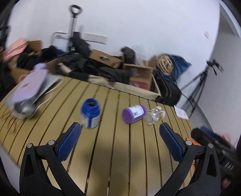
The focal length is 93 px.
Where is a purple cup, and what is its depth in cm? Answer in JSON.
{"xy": [133, 112], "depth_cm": 32.9}
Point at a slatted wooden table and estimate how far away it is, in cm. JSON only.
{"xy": [114, 158], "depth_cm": 23.4}
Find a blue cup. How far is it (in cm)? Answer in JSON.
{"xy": [90, 115], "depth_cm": 25.1}
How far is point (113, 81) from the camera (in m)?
0.51
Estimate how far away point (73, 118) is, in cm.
30.0
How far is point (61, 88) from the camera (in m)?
0.40
